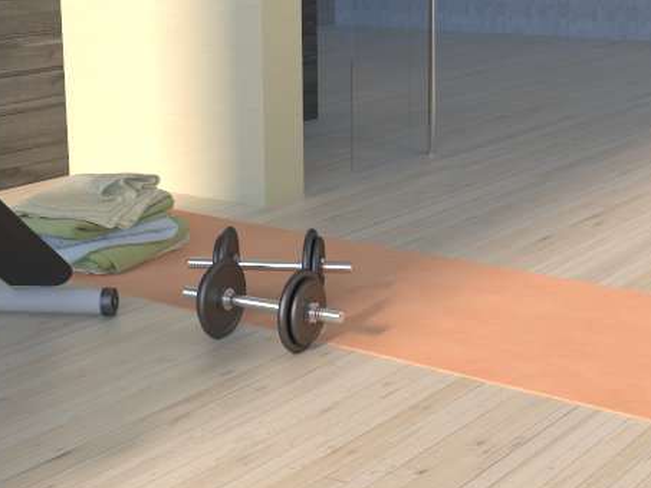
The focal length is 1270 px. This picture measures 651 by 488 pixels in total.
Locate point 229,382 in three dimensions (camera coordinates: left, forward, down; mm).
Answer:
(188, 2488, 269)

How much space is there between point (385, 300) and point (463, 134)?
2276mm

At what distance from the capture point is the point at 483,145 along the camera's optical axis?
490cm

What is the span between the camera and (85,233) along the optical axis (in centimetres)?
319

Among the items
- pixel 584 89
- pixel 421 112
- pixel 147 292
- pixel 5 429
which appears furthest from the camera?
pixel 584 89

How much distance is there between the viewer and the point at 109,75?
4.21m

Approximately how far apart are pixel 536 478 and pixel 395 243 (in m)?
1.48

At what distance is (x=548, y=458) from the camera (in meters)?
2.14

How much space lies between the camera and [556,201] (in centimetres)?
397

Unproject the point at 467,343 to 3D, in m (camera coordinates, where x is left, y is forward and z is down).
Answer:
(-0.30, 2.69, 0.21)

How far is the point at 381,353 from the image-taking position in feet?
8.64

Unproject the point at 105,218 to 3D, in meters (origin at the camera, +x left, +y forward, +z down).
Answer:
(0.55, 3.19, -0.06)

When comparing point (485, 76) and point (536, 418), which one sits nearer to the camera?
point (536, 418)

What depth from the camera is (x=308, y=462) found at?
2131 mm

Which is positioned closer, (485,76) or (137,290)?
(137,290)

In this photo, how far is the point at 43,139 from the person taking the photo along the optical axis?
431 centimetres

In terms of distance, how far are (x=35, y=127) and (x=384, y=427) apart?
93.7 inches

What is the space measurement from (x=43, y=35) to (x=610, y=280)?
6.99 feet

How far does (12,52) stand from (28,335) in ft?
5.42

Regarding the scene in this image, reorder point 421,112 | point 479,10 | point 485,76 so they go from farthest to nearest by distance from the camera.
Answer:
point 479,10, point 485,76, point 421,112

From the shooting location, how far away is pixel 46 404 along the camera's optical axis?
238 centimetres

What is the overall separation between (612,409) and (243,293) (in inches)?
33.6

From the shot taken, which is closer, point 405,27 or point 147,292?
point 147,292
